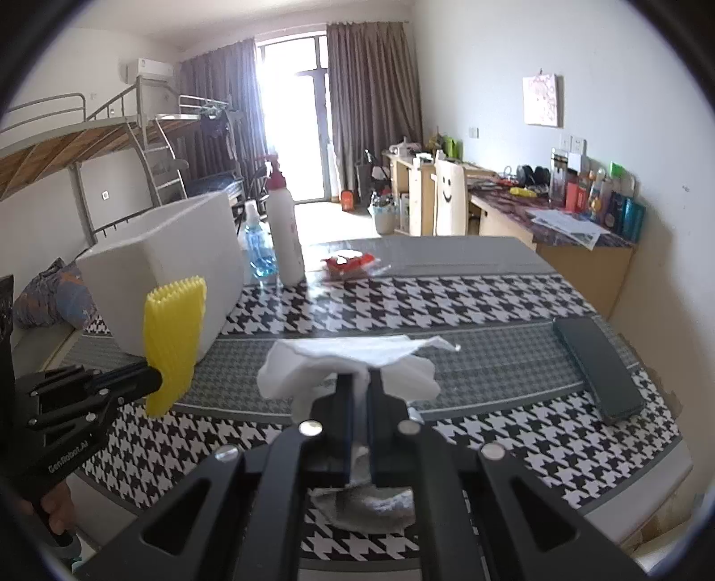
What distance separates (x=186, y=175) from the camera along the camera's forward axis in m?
3.075

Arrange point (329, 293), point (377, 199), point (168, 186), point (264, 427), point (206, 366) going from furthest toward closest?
point (377, 199) > point (168, 186) > point (329, 293) > point (206, 366) > point (264, 427)

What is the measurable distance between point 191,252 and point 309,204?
3.751m

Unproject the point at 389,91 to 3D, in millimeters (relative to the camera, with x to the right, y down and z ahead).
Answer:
(415, -2810, 2797)

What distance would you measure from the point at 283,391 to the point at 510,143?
1.878 metres

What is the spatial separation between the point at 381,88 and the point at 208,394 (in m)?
3.901

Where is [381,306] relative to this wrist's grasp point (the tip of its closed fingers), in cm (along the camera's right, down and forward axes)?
(2.9, -3.4, 22.6)

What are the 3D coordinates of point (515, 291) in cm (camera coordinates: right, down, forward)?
(23.7, -2.0, 36.6)

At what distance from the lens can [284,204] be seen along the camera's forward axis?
351 mm

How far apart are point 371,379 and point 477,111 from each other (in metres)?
2.318

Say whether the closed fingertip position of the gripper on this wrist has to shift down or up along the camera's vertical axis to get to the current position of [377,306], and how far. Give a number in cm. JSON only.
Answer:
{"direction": "up", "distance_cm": 3.4}

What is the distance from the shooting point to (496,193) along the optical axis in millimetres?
928

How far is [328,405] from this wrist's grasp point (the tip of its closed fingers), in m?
0.045

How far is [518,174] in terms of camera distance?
1.024 m

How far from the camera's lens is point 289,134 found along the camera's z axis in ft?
10.493

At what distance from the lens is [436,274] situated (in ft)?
1.361

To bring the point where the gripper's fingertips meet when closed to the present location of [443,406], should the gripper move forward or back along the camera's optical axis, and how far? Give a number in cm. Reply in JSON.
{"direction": "forward", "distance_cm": 9.5}

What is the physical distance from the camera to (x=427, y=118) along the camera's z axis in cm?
274.8

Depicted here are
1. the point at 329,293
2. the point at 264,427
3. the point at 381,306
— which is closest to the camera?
the point at 264,427

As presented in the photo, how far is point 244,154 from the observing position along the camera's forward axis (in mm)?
3068

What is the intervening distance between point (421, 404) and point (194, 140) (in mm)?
4400

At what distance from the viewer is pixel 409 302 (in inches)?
14.13

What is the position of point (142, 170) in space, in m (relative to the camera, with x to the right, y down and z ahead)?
(-2.603, -1.622, 2.219)

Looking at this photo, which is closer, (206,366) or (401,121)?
(206,366)

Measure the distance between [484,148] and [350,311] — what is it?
2018mm

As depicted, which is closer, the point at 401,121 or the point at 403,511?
the point at 403,511

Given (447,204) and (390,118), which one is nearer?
(447,204)
